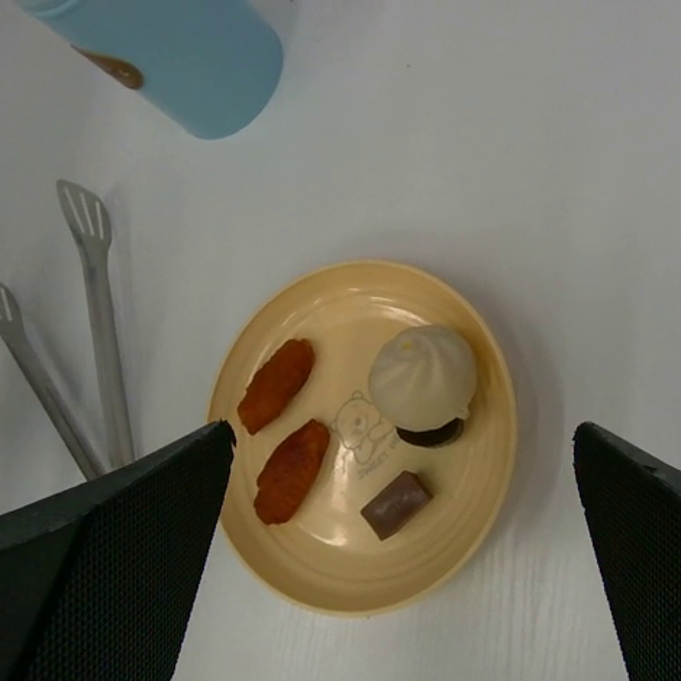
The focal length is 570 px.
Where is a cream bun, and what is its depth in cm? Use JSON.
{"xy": [423, 374], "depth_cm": 28.2}
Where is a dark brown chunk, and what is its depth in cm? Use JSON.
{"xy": [396, 504], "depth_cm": 30.3}
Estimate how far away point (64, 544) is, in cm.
7.8
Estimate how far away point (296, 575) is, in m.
0.327
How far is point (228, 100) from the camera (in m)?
0.413
